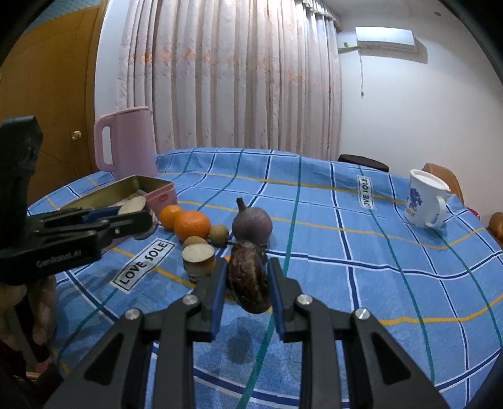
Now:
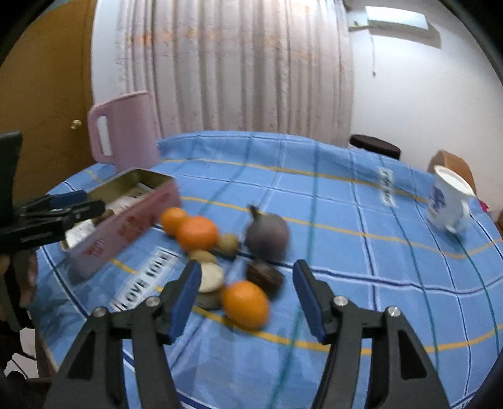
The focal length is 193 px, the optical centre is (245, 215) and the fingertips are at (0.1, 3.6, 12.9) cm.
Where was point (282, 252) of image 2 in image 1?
[266, 240]
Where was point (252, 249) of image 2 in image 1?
[239, 236]
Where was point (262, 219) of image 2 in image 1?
[248, 211]
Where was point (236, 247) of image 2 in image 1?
[225, 235]
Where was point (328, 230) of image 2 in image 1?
[309, 226]
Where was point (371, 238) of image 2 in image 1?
[348, 232]
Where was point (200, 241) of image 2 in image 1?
[194, 229]
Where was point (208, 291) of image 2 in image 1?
[198, 261]
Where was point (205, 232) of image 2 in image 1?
[199, 221]
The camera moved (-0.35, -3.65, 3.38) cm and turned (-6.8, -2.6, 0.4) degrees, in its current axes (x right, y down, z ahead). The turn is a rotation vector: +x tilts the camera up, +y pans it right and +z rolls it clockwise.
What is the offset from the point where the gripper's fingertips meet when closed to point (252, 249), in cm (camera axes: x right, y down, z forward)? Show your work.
Same point in image 1: (239, 236)
Lens distortion: small
With the camera's turn undone = (239, 236) rotated by (6.8, 2.6, -0.4) degrees = (248, 213)
Disparity in y = 213 − 249 = -36 px
Pixels from centre = 213 − 215 = -2 px
Depth = (focal length × move down − pixels from centre × move ahead) ÷ disparity = (193 × (-3.65) − (-2) × 3.38) ÷ (-36) = (-704.45 − (-6.76)) ÷ (-36) = -697.69 ÷ (-36) = 19.4 cm
Right of the camera = (x − centre x) × depth ÷ focal length = (252 − 245) × 19.4 ÷ 193 = 0.7 cm
Down from the camera = (y − centre y) × depth ÷ focal length = (249 − 215) × 19.4 ÷ 193 = 3.4 cm
Offset = (right, down, depth) − fingertips = (0.7, 3.4, 19.4) − (0.1, 3.6, 12.9) = (0.6, -0.2, 6.5) cm
Would closing now pinch that exact spot? no
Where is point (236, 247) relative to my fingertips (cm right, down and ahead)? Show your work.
Same point in image 1: (225, 235)
Lens distortion: small
With the camera's turn undone = (225, 235) rotated by (6.8, 2.6, -0.4) degrees = (234, 212)
Disparity in y = 212 − 247 = -35 px
Pixels from centre = 212 − 215 = -3 px
Depth = (focal length × move down − pixels from centre × move ahead) ÷ disparity = (193 × (-3.65) − (-3) × 3.38) ÷ (-35) = (-704.45 − (-10.14)) ÷ (-35) = -694.31 ÷ (-35) = 19.8 cm
Right of the camera = (x − centre x) × depth ÷ focal length = (236 − 245) × 19.8 ÷ 193 = -0.9 cm
Down from the camera = (y − centre y) × depth ÷ focal length = (247 − 215) × 19.8 ÷ 193 = 3.3 cm
Offset = (right, down, depth) − fingertips = (-0.9, 3.3, 19.8) − (0.1, 3.6, 12.9) = (-1.0, -0.3, 6.9) cm
Would closing now pinch that exact spot? no
